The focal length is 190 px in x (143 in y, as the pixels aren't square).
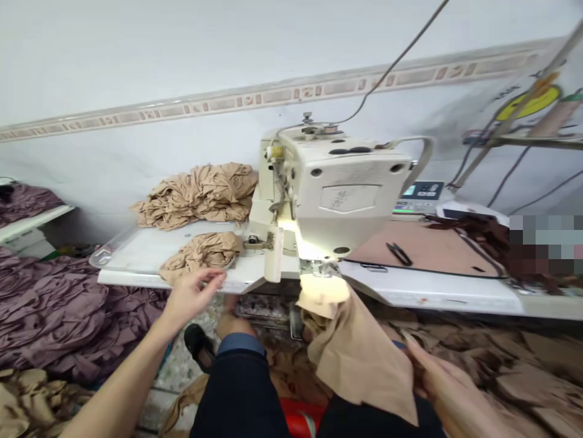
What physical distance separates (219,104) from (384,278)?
0.87 meters

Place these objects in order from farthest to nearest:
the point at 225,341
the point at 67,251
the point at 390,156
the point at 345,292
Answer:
the point at 67,251 > the point at 225,341 > the point at 345,292 > the point at 390,156

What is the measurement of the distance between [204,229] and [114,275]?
33.1 centimetres

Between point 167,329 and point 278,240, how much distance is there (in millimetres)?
255

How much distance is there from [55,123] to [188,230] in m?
0.85

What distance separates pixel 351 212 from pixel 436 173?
84.5 centimetres

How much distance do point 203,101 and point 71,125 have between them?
59.1 centimetres

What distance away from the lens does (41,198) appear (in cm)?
70.3

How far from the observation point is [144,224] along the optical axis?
0.63 meters

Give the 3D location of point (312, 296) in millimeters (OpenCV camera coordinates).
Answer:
(28, 154, 307)

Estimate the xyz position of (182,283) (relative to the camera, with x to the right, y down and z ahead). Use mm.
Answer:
(-187, 150, 296)

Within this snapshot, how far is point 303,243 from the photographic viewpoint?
25.6cm

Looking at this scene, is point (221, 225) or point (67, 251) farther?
point (67, 251)

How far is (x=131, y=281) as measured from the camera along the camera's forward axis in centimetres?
43.9

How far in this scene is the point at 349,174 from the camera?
0.18 meters

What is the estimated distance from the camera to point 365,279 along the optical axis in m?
0.51

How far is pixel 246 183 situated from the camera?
0.69 m

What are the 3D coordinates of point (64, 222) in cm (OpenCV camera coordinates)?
(-156.7, 3.1, 95.4)

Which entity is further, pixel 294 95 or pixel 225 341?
pixel 294 95

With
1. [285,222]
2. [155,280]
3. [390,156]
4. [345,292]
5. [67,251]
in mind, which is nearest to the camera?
[390,156]

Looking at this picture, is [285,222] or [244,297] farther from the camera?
[244,297]

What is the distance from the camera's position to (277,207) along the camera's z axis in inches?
9.99

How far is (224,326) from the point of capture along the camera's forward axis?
59.4 centimetres
